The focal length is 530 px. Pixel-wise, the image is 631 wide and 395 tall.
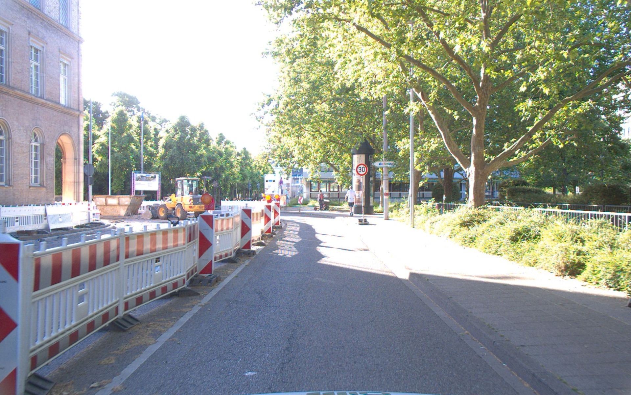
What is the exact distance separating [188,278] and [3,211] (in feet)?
45.7

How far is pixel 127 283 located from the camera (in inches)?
248

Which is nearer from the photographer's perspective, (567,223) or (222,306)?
(222,306)

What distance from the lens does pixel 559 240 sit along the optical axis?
996 cm

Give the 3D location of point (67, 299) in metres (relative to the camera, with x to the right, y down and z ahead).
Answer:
(-2.23, 0.88, 4.69)

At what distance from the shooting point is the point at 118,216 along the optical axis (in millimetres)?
40604

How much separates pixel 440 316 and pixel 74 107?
28.6m

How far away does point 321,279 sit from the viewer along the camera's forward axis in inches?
395

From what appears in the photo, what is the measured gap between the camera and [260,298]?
817 centimetres

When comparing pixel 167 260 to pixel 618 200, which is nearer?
pixel 167 260

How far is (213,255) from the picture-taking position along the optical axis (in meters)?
11.2

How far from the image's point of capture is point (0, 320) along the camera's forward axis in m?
3.37

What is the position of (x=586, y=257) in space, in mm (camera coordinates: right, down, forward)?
(4551, 1022, 9070)

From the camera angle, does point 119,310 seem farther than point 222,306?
No

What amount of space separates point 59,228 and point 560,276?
20.8 meters

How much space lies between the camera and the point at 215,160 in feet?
207

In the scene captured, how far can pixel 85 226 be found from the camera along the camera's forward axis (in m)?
25.4

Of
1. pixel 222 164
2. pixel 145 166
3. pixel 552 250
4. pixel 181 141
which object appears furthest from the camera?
pixel 222 164

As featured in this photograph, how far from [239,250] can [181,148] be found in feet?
140

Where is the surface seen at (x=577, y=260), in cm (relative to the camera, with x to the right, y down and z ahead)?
(444, 110, 919)

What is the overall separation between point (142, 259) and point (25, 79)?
894 inches

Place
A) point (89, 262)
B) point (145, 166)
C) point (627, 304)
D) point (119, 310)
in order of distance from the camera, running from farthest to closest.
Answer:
point (145, 166), point (627, 304), point (119, 310), point (89, 262)

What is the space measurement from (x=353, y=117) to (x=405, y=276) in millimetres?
20274
